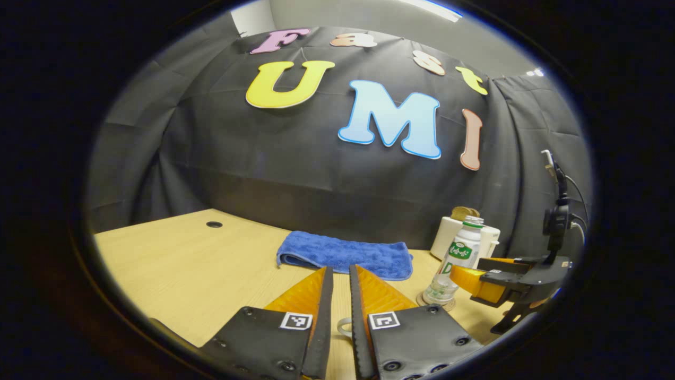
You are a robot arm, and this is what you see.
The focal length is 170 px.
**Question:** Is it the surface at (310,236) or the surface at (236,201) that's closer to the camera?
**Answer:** surface at (310,236)

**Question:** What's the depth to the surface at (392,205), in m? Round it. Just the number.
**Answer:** 0.57

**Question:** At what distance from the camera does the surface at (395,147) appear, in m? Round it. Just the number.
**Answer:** 0.56

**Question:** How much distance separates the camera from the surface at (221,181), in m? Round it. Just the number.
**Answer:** 0.56

